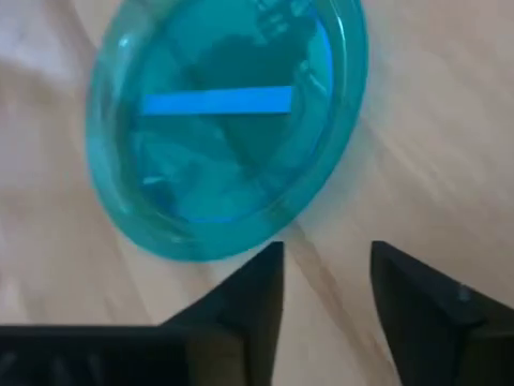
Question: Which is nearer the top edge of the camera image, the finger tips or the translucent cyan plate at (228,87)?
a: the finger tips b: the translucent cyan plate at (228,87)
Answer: b

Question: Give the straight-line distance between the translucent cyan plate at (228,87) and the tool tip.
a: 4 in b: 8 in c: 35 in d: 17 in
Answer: a

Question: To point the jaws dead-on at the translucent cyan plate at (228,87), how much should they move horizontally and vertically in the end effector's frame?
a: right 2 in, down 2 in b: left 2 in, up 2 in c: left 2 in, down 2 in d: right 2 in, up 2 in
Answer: b

